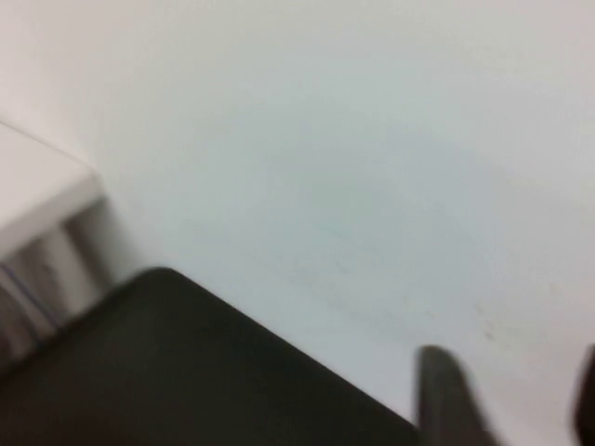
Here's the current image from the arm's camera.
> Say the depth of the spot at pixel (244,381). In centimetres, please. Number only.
47.3
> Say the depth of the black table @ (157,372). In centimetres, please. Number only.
49.3
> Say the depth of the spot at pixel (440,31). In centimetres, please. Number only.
20.6
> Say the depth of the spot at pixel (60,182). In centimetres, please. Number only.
56.3
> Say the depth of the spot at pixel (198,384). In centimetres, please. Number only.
47.7
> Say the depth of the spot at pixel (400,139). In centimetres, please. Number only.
25.1
